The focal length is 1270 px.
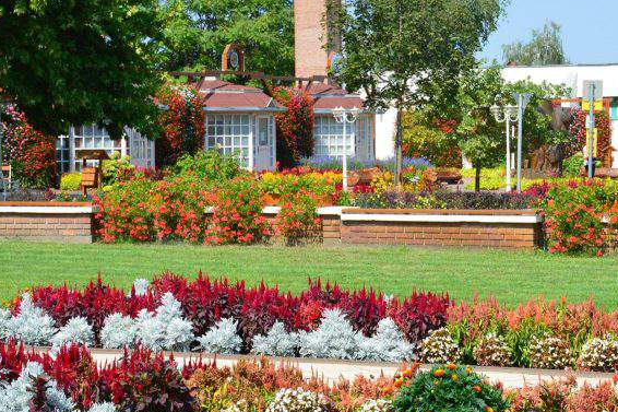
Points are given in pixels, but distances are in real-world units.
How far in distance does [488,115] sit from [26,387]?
31752mm

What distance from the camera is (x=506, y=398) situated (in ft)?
24.1

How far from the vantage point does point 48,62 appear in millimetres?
25983

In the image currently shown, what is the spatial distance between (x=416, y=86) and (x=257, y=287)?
67.2ft

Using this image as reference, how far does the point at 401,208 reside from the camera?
1968 centimetres

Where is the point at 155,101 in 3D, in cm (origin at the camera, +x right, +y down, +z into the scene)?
(-478, -327, 3988)

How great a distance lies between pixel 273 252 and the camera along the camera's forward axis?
744 inches

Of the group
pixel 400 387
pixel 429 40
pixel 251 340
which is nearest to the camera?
pixel 400 387

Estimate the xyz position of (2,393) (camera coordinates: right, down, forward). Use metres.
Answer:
(-1.86, 1.14, 7.89)

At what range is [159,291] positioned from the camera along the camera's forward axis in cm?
1155

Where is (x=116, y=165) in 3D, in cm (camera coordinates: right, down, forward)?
(-526, -111, 3509)

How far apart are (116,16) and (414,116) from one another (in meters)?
20.1

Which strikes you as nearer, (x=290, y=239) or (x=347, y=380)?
(x=347, y=380)

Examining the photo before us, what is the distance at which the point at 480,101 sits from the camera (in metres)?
37.3

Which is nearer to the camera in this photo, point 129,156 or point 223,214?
point 223,214

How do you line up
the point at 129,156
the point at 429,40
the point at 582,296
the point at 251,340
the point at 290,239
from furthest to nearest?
the point at 129,156
the point at 429,40
the point at 290,239
the point at 582,296
the point at 251,340

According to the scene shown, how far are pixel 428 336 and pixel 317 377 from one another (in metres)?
2.32

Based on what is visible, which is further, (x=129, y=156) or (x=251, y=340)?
(x=129, y=156)

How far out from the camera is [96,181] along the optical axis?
34.0m

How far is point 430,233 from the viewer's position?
62.9 feet

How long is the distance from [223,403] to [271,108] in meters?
35.9

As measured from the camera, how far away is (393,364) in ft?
33.3

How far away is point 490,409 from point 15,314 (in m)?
5.55
